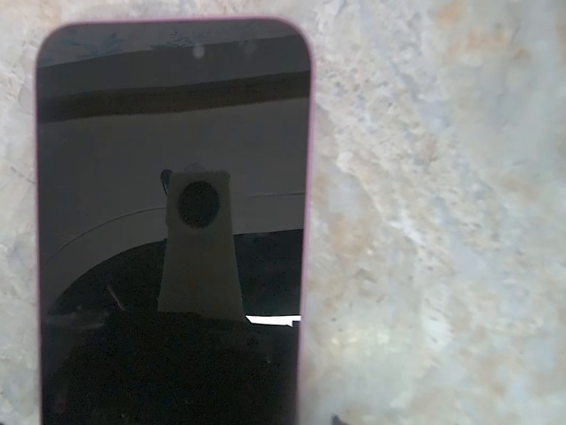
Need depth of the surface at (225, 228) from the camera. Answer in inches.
Approx. 3.7 in.
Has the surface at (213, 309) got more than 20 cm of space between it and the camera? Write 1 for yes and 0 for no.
0
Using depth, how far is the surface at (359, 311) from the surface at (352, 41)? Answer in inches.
Approx. 2.7 in.
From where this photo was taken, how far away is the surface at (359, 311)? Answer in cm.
Approx. 11.1 cm.
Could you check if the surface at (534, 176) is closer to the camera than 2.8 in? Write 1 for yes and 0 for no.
0
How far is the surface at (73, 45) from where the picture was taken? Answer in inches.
Approx. 3.3 in.
